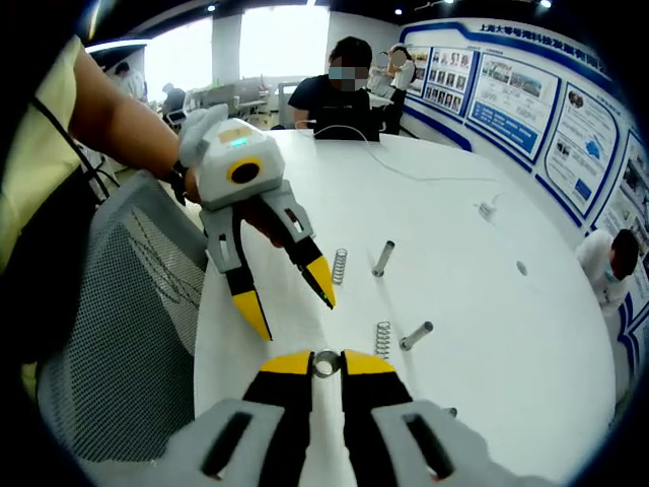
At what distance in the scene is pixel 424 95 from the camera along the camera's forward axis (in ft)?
8.762

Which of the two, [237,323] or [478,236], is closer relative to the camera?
[237,323]

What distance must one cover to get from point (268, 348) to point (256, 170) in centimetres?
17.9

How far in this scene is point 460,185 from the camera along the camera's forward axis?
52.6 cm

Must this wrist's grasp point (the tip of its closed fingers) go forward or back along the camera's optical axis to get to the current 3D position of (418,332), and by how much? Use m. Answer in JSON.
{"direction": "forward", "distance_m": 0.065}

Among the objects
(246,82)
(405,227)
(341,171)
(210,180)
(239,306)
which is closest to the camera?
(210,180)

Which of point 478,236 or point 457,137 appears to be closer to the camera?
point 478,236

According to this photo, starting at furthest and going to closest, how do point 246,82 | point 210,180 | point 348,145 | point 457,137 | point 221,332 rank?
point 246,82 > point 457,137 > point 348,145 > point 221,332 > point 210,180

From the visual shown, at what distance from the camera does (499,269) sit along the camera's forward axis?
31.6 centimetres

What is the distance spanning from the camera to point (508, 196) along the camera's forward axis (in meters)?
0.561

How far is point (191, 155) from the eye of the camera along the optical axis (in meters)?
0.126

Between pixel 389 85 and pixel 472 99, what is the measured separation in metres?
1.125

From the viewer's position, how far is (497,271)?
31.3cm

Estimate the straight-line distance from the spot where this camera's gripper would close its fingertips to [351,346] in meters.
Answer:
0.106

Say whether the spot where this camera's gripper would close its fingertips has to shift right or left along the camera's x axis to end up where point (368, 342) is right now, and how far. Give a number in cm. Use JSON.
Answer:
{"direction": "right", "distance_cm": 4.2}

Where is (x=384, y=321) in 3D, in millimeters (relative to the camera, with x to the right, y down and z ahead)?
(69, 86, 244)

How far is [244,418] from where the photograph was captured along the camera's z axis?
4.5 cm

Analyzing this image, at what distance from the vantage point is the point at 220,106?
0.430ft

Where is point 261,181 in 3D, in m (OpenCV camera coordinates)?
(-0.056, -0.058, 0.167)

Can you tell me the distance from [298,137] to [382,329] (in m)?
0.639

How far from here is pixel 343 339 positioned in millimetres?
226

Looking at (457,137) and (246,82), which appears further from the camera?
(246,82)

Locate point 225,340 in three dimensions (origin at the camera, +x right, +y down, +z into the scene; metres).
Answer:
(-0.117, 0.102, 0.209)

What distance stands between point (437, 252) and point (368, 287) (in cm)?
15.2

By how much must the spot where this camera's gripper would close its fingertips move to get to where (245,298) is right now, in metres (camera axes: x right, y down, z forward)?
(-0.072, -0.022, 0.040)

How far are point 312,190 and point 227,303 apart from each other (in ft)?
0.903

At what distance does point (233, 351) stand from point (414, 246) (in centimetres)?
30.5
